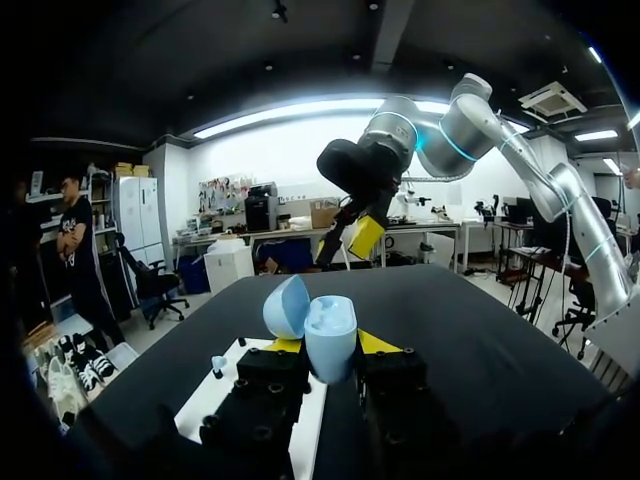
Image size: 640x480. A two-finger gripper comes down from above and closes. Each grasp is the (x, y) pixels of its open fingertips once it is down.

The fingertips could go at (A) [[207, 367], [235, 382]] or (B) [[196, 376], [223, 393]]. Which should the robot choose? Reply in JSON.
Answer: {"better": "A", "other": "misses"}

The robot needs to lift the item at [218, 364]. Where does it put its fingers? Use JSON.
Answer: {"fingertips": [[207, 376], [239, 370]]}

